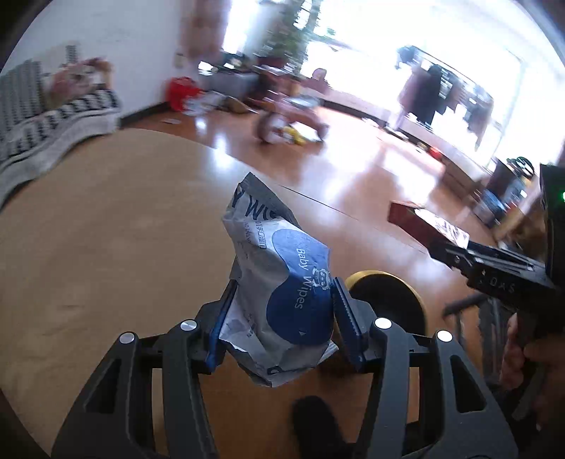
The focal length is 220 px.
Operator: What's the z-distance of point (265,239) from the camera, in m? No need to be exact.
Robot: ~0.11 m
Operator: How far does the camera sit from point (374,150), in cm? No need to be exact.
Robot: ~183 cm
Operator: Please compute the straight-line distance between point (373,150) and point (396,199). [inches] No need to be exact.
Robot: ~31 in
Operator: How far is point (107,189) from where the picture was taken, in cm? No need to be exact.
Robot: ~25 cm
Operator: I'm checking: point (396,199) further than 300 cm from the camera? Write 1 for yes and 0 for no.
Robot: 0
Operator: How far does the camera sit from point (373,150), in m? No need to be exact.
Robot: ~1.84 m
